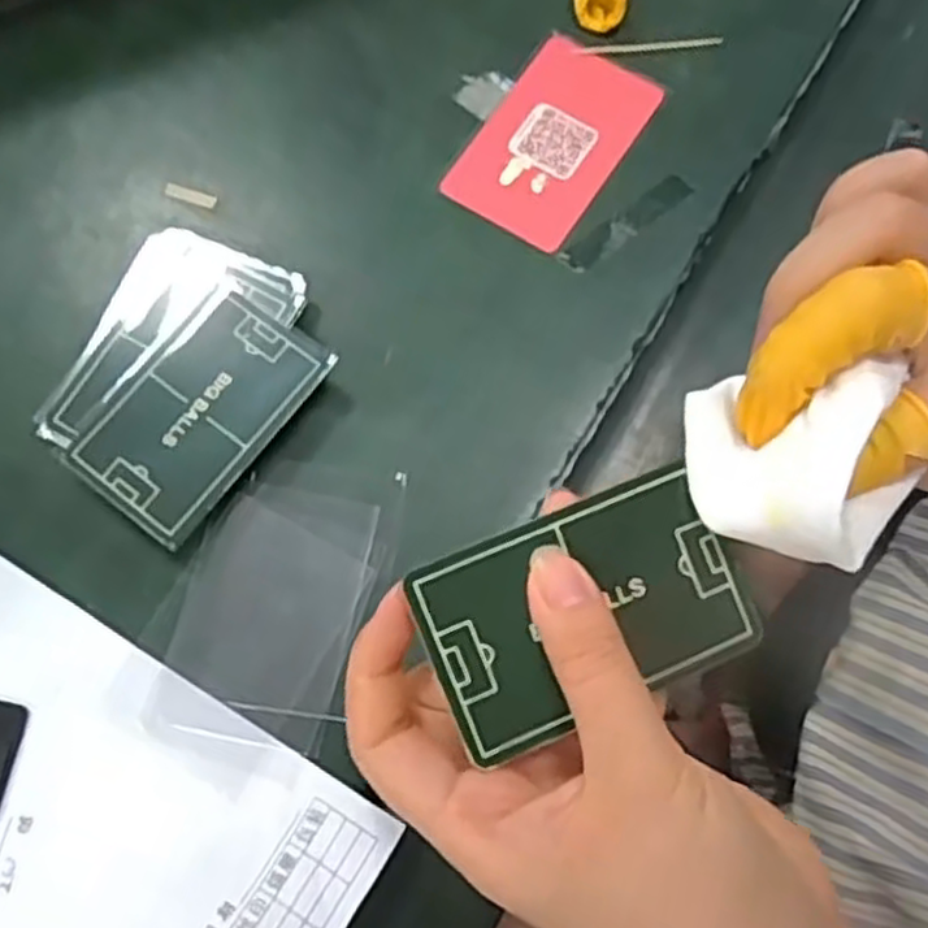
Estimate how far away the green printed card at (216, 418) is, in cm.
32.8
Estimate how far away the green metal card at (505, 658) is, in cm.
24.0
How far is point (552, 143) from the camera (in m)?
0.365
